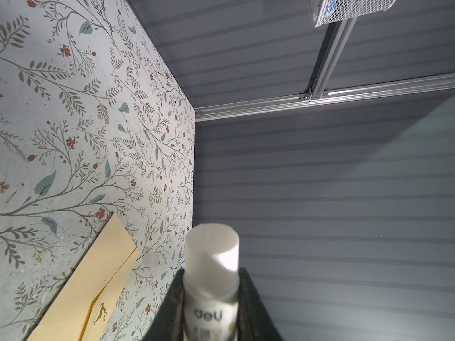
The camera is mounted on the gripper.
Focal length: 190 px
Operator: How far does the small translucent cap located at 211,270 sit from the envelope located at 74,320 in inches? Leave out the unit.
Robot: 11.2
